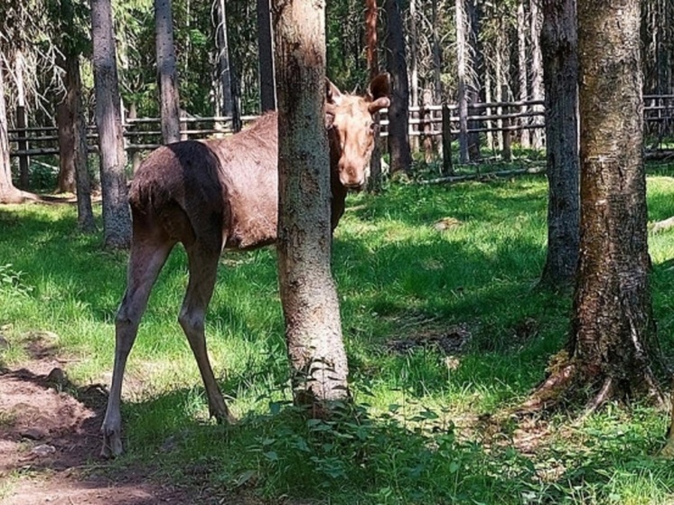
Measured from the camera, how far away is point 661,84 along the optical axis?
122 feet

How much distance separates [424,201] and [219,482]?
11.5 m

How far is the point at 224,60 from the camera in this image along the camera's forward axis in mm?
30266

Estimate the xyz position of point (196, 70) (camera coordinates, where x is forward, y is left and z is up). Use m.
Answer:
(39.66, 6.54, 8.50)

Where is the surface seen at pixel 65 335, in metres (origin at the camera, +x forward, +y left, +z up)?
(7.15, 2.28, -0.70)

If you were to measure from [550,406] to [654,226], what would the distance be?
20.2 feet

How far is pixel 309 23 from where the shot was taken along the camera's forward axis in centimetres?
398

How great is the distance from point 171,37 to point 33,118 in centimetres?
1517

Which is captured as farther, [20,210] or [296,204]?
[20,210]

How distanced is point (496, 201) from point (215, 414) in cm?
1045

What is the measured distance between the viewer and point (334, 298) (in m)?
4.17

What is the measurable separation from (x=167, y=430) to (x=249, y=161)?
1.73 metres

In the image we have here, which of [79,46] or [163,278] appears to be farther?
[79,46]

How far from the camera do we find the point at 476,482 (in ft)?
11.6

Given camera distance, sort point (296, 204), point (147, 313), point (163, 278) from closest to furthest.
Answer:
point (296, 204)
point (147, 313)
point (163, 278)

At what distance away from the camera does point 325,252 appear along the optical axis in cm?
413

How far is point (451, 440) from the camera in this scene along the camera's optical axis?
381cm

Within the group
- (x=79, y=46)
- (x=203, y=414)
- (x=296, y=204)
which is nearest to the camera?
(x=296, y=204)

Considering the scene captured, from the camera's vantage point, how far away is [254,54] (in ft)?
146

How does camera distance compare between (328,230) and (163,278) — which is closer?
(328,230)

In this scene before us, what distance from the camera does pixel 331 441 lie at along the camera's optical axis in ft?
12.7

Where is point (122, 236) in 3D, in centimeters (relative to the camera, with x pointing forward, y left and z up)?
(1201, 303, 23)

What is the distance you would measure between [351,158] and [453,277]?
3.51 m
